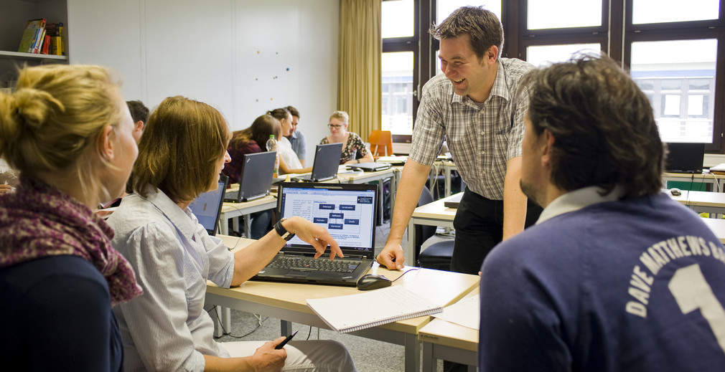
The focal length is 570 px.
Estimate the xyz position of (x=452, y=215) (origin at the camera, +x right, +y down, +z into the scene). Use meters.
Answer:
(0.49, 0.16, 3.15)

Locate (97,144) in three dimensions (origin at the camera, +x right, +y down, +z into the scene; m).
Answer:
(-0.43, -0.07, 0.93)

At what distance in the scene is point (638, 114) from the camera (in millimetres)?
786

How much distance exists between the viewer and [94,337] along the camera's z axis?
84cm

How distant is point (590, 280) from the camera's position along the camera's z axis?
28.3 inches

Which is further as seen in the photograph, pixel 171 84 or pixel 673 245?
pixel 171 84

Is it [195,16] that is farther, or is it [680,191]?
[195,16]

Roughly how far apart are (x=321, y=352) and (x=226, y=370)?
374mm

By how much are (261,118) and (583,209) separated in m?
3.94

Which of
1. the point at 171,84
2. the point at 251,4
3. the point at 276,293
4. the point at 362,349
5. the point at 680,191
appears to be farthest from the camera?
the point at 251,4

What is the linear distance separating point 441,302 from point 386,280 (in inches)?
7.6

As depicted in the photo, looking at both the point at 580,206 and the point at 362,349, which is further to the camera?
the point at 362,349

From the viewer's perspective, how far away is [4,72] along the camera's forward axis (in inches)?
177

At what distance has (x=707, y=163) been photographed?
6809 millimetres

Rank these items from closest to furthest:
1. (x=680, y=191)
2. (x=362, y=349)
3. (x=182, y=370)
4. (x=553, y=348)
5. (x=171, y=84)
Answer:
(x=553, y=348) → (x=182, y=370) → (x=362, y=349) → (x=680, y=191) → (x=171, y=84)

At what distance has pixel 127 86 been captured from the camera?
203 inches

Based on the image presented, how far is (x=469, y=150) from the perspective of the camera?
2.16m

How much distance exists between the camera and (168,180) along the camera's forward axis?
56.4 inches

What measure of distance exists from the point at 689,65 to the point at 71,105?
25.2 feet

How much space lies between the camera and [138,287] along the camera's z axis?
1.01 meters

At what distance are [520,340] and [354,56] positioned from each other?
26.3 feet

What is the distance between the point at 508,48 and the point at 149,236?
23.5 feet

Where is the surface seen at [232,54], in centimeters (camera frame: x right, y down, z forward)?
(-149, -150, 657)
